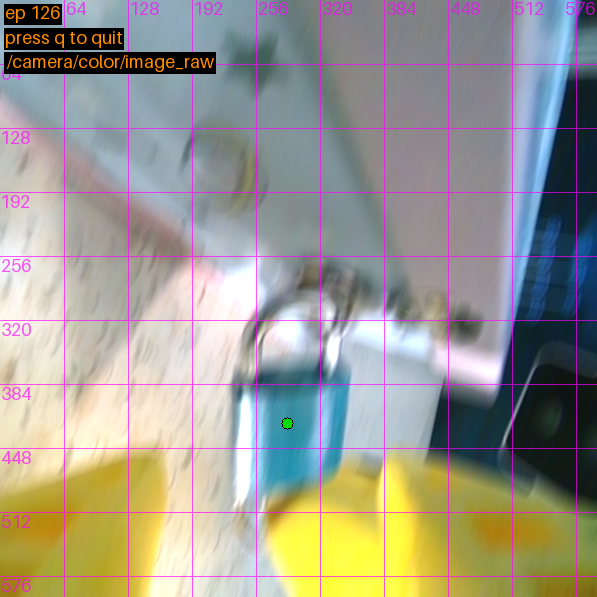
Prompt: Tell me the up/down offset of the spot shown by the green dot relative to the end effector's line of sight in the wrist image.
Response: Target offset 0.7 cm up.

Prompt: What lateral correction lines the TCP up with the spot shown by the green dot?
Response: 0.3 cm right, more or less.

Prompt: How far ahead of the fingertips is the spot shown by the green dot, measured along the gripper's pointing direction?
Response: The spot shown by the green dot is 0.7 cm ahead.

